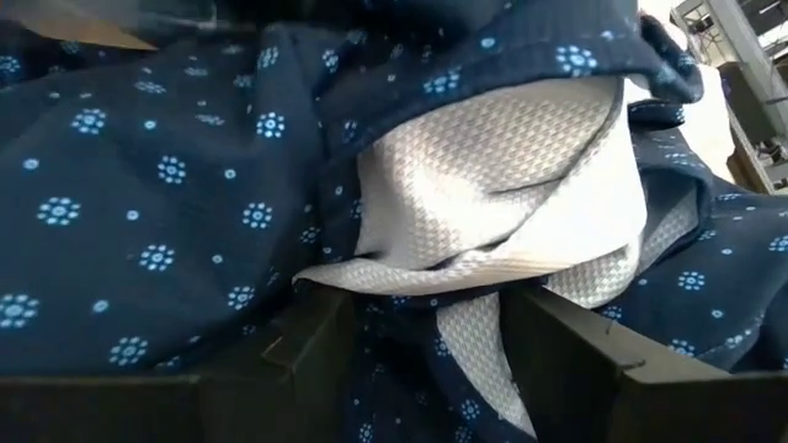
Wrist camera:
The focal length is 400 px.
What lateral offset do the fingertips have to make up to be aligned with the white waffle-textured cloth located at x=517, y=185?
0.017 m to the right

